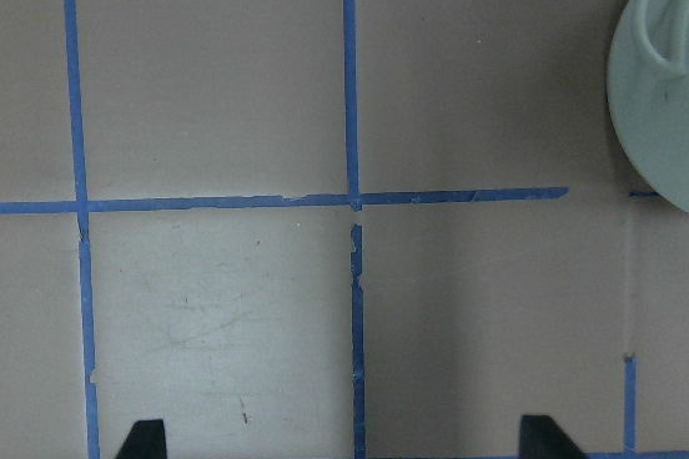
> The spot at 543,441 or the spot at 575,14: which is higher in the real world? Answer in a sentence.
Of the spot at 543,441 and the spot at 575,14, the spot at 543,441 is higher.
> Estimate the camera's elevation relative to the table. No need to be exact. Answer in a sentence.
The camera is 49 cm above the table.
